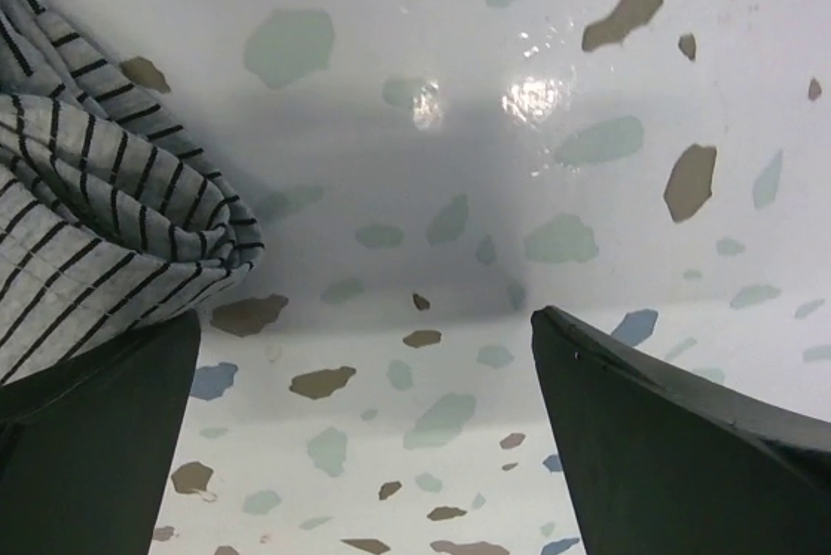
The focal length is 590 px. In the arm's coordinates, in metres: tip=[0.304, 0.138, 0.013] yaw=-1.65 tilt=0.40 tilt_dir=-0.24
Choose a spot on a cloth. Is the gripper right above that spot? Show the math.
Cloth: at (55, 216)
Where the gripper would land: (360, 307)
Error right in the picture ~ -0.060 m
Error up in the picture ~ 0.038 m
Picture right, in the arm's axes = (cos(yaw), sin(yaw)) = (cos(-1.65), sin(-1.65)) = (-0.079, -0.997)
Picture up, in the arm's axes = (-sin(yaw), cos(yaw)) = (0.997, -0.079)
Move = error right * picture right + error up * picture up = -0.060 * (-0.079, -0.997) + 0.038 * (0.997, -0.079) = (0.043, 0.057) m
Goal = tip + move = (0.304, 0.138) + (0.043, 0.057) = (0.347, 0.195) m
Distance to move = sqrt(0.043**2 + 0.057**2) = 0.071 m
Lined up (within 0.02 m)? 0.071 >= 0.02, so no
